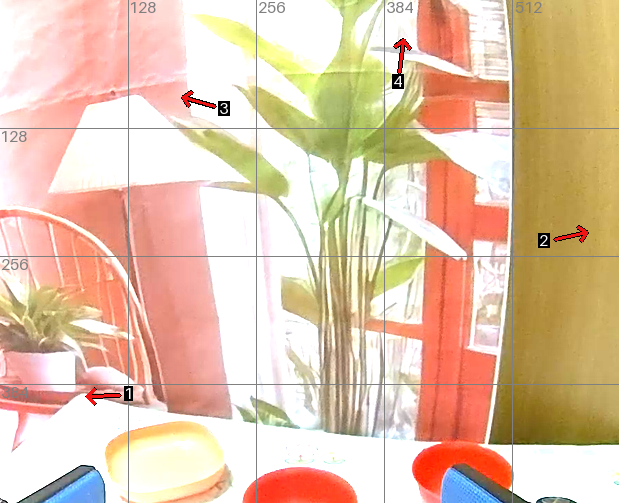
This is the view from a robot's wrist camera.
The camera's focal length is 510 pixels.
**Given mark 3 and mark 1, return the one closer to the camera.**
mark 3

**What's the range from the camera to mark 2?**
61 cm

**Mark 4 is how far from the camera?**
58 cm

